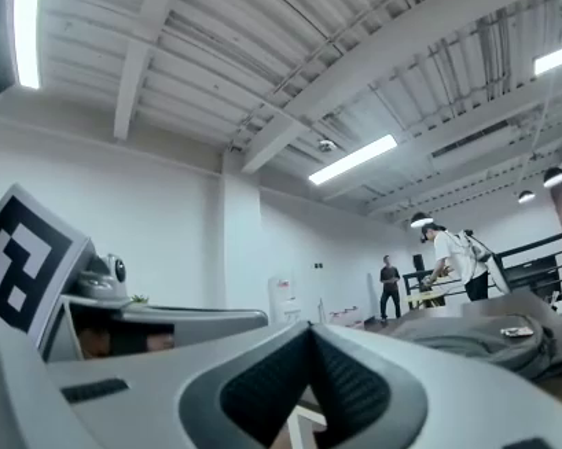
Looking at this photo, what's the depth of the bag located at [478, 339] in m? Round it. 0.3 m
Need the closer of the spot at [422, 219] and the spot at [177, 140] to the camera. the spot at [177, 140]
Which is nearer to us in this shot, the spot at [217, 109] or the spot at [301, 267]? the spot at [217, 109]
distance from camera to the spot at [289, 85] in m? Round it. 1.9 m
Depth estimate for the spot at [352, 279], please. I need it in m. Round it. 4.0 m
What is the distance between the camera and the spot at [296, 131] in m? Round it. 2.0 m
What's the spatial distance between the spot at [422, 219] and the bag located at [478, 339] in m? Round it. 4.2 m
